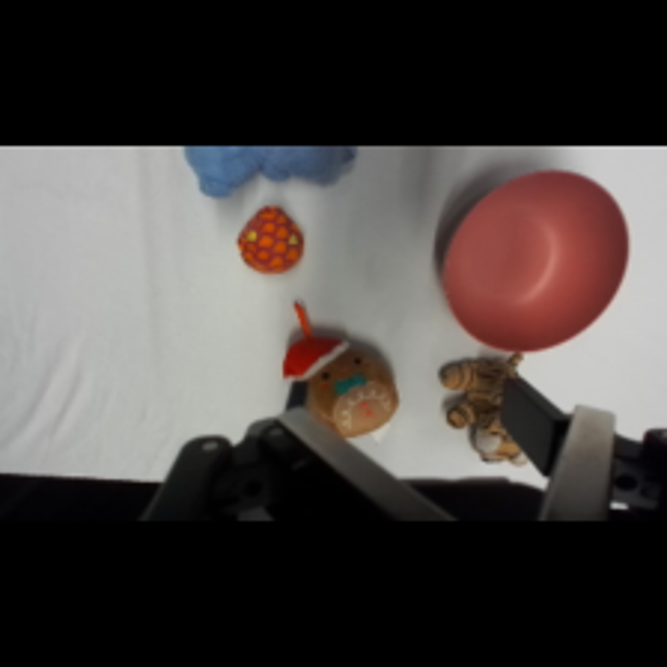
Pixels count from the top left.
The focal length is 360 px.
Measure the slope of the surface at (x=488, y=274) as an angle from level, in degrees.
4°.
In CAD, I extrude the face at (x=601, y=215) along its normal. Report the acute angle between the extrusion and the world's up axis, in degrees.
66°.
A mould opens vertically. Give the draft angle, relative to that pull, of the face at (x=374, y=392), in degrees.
63°.
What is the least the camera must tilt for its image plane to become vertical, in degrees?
72°.
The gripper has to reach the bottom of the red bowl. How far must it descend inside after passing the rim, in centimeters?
5.4 centimeters.
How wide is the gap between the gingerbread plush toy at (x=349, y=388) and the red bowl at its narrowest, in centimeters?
9.0 centimeters.
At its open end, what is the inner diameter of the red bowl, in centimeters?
15.8 centimeters.
